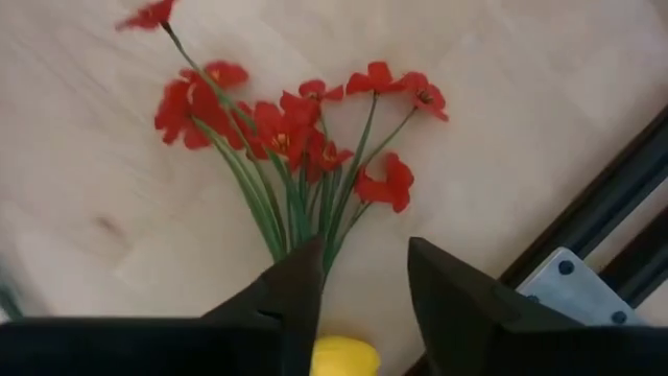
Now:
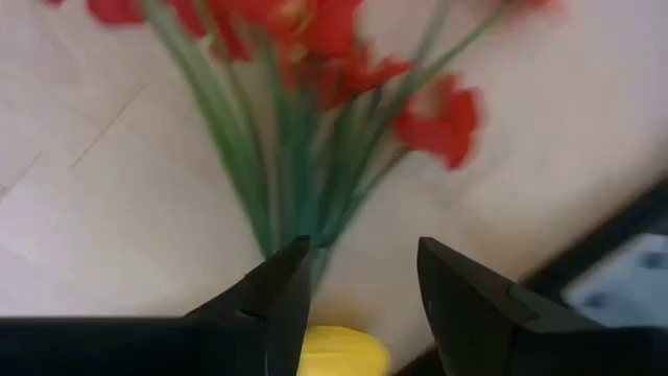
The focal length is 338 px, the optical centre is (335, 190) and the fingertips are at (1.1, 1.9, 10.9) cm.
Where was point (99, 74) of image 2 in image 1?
[187, 176]
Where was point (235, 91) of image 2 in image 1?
[260, 177]
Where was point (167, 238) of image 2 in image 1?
[221, 276]
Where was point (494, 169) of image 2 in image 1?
[433, 210]
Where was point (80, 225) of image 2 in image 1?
[168, 269]
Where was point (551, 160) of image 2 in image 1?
[475, 201]
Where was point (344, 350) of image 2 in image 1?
[345, 348]
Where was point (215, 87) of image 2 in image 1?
[249, 174]
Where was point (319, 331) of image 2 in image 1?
[327, 338]
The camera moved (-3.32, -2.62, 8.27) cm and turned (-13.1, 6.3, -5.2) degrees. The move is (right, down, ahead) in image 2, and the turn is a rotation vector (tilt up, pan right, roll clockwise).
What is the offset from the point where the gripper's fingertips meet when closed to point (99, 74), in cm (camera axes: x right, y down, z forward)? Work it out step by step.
Same point in image 1: (187, 176)
Lens distortion: small
With the camera's turn undone = (187, 176) rotated by (13.1, -6.3, 5.2) degrees = (138, 76)
Shift in x = 138 - 99 = 39 px
Pixels from centre = 138 - 335 = -197 px
Depth = (focal length × move right - pixels from centre × move ahead) / shift = (338 × (-3.32) - (-197) × 8.27) / 39 = (-1122.16 - (-1629.19)) / 39 = 507.03 / 39 = 13.0 cm
Right of the camera ≈ -9.2 cm
Down from the camera ≈ -4.5 cm
Offset = (right, down, depth) - fingertips = (-9.2, -4.5, 13.0) - (1.1, 1.9, 10.9) = (-10.3, -6.4, 2.1) cm
Between the fingers? no
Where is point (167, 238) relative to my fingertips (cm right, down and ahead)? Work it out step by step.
Same point in image 1: (221, 276)
Lens distortion: small
With the camera's turn undone = (221, 276) rotated by (13.1, -6.3, 5.2) degrees = (178, 187)
Shift in y = 187 - 238 = -51 px
Pixels from centre = 187 - 190 = -3 px
Depth = (focal length × move down - pixels from centre × move ahead) / shift = (338 × (-2.62) - (-3) × 8.27) / (-51) = (-885.56 - (-24.81)) / (-51) = -860.75 / (-51) = 16.9 cm
Right of the camera = (x - centre x) × depth / focal length = (167 - 335) × 16.9 / 338 = -8.4 cm
Down from the camera = (y - centre y) × depth / focal length = (238 - 190) × 16.9 / 338 = 2.4 cm
Offset = (right, down, depth) - fingertips = (-8.4, 2.4, 16.9) - (1.1, 1.9, 10.9) = (-9.5, 0.5, 6.0) cm
Between the fingers? no
